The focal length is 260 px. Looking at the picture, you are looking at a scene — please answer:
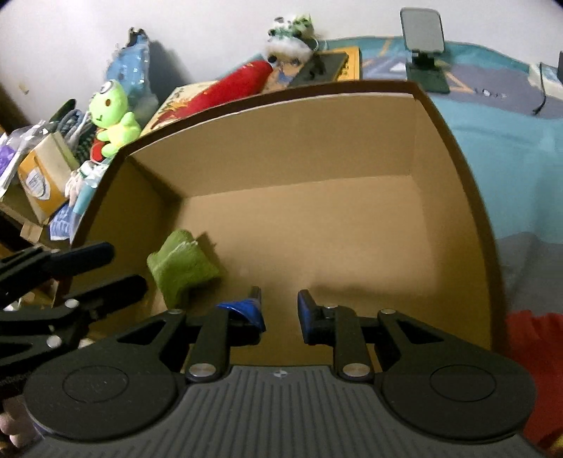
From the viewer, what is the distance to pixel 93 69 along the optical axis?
0.579 meters

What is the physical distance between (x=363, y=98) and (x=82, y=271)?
9.61 inches

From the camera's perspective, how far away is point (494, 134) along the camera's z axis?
0.228m

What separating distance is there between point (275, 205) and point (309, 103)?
108 mm

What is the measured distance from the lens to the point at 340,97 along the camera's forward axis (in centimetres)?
18.2

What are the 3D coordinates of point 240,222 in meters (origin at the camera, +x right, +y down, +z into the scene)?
(-0.043, -0.010, 0.265)

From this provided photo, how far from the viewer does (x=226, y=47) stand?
49.4 centimetres

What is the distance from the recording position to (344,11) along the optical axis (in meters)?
0.356

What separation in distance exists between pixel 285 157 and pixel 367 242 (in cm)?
10.8

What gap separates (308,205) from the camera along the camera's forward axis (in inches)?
9.85

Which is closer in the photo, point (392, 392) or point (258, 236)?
point (392, 392)

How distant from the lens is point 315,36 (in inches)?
16.79

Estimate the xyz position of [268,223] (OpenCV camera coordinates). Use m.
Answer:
(-0.013, -0.008, 0.254)

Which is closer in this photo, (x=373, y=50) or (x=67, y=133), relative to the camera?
(x=373, y=50)

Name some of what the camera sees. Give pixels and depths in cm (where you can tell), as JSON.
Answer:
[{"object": "green knitted cloth", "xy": [181, 266], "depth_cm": 22.6}, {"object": "small carton", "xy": [40, 169]}, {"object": "red plush", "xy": [229, 90], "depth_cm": 39.5}, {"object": "phone stand", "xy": [422, 39], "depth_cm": 27.4}, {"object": "green frog plush", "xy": [111, 118], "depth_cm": 44.8}, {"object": "open cardboard box", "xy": [454, 148]}]

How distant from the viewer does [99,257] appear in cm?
15.7

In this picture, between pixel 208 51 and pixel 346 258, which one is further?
pixel 208 51

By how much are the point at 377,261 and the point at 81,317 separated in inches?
8.06
